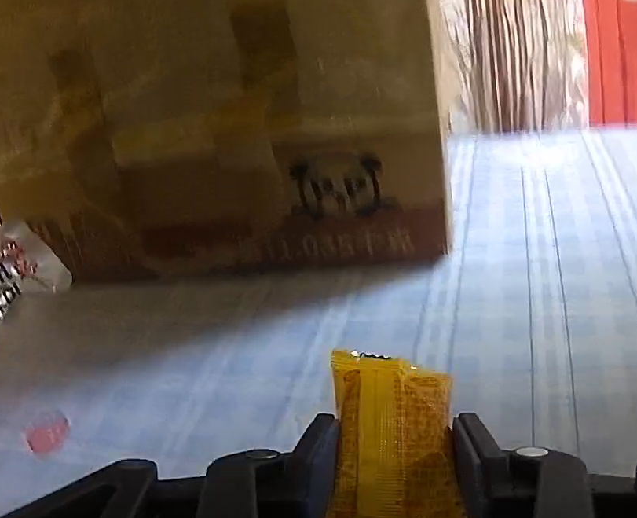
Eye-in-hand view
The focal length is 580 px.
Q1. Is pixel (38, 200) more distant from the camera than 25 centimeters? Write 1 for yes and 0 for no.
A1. 1

